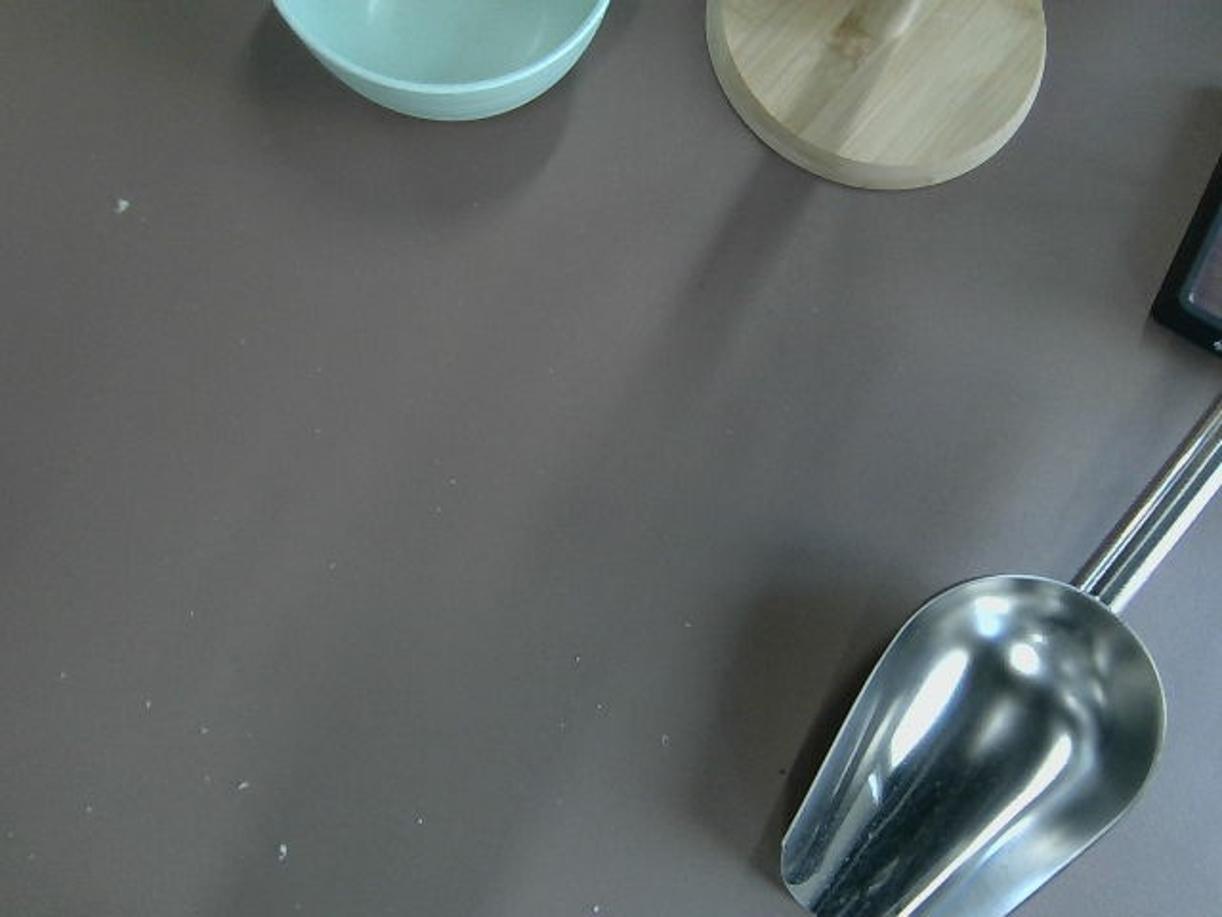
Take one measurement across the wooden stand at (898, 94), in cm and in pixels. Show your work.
Physical size ≈ 13.3 cm
Edges: (726, 94), (1035, 94)
Apparent size = 1035 - 726 = 309 px
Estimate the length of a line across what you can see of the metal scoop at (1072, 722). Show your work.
Physical size ≈ 9.3 cm
Edges: (956, 587), (1136, 795)
Apparent size = √((1136 - 956)² + (795 - 587)²) = 275 px
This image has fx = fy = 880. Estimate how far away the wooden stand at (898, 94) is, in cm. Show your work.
Depth = focal length × physical size / apparent size = 880 × 13.3 / 309 = 37.9 cm
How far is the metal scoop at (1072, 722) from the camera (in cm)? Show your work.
Depth = focal length × physical size / apparent size = 880 × 9.3 / 275 = 29.8 cm
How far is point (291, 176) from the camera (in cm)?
35.9
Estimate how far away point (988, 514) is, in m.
0.353
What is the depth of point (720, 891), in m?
0.319
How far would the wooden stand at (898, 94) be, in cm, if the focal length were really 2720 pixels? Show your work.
Depth = focal length × physical size / apparent size = 2720 × 13.3 / 309 = 117.1 cm
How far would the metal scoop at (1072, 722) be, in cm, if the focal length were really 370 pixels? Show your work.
Depth = focal length × physical size / apparent size = 370 × 9.3 / 275 = 12.5 cm
